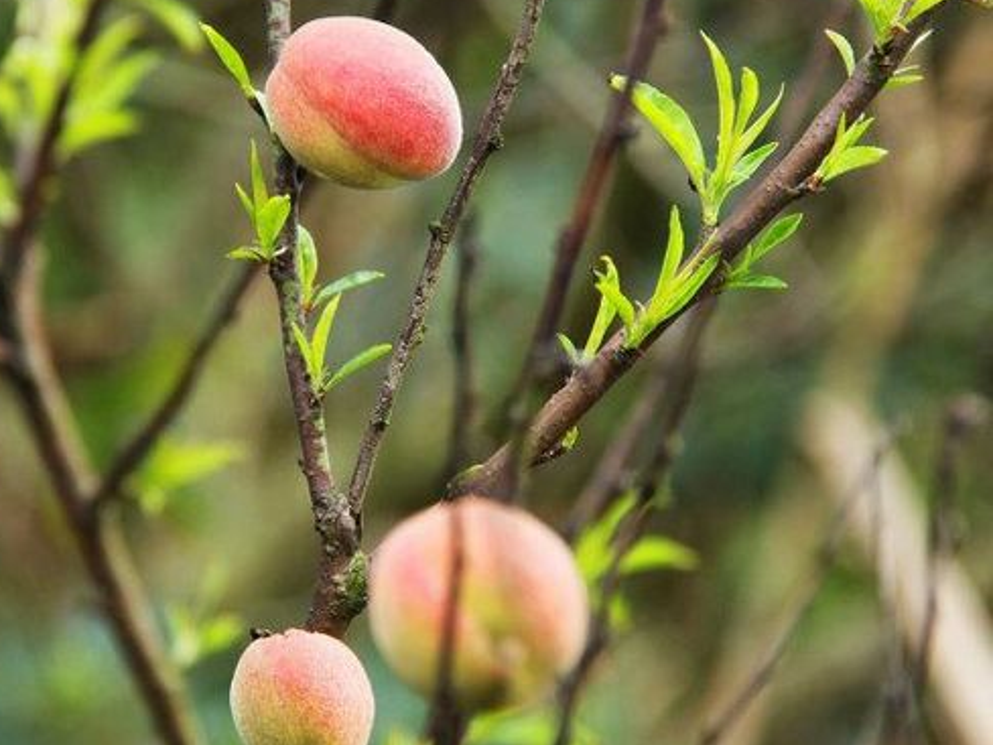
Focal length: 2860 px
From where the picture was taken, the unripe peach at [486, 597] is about 55.4 cm away.
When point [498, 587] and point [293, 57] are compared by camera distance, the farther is point [293, 57].
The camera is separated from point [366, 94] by 63.8 cm.
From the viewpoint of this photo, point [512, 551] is 55.6 cm away.
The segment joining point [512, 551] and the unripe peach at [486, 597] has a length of 1.1 cm.
